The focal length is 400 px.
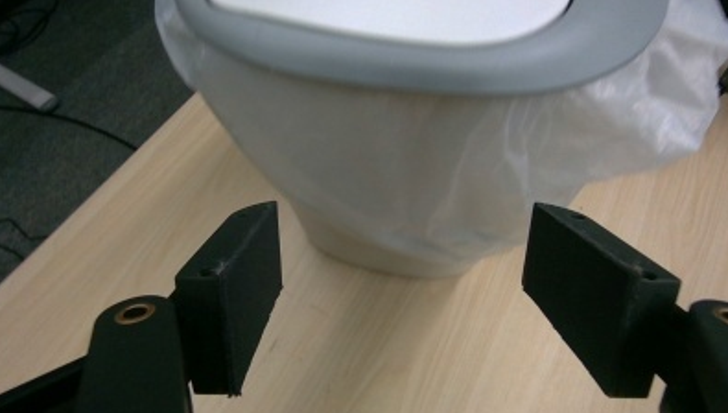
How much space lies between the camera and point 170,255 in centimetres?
37.9

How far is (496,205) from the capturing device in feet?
0.64

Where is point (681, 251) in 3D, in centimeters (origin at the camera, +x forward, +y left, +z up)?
(35.4, -28.5, -4.1)

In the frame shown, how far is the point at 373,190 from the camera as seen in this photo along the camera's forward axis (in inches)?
7.81

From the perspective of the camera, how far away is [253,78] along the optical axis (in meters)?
0.15

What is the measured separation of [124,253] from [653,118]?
419 mm

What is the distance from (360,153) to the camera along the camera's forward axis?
0.18 meters

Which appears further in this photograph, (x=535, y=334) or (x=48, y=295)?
(x=48, y=295)

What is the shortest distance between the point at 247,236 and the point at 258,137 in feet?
0.39

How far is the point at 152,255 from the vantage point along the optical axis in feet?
1.25

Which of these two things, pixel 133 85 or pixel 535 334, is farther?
pixel 133 85

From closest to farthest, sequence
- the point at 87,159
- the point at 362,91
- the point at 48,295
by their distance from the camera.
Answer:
the point at 362,91
the point at 48,295
the point at 87,159

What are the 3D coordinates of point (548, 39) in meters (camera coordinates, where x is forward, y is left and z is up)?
(0.137, -0.064, 0.058)

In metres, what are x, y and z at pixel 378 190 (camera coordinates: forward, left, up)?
(0.197, -0.007, 0.008)

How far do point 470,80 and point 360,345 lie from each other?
254 millimetres

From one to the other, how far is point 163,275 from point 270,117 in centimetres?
26.5

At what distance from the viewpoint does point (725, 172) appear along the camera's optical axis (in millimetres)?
388

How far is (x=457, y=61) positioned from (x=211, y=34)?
9.3 cm

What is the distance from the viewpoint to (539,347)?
0.32 m

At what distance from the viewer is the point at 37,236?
3.794 feet

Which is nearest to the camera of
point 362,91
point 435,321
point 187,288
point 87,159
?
point 187,288

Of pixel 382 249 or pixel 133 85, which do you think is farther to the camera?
pixel 133 85

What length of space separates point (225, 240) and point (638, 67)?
0.525 ft
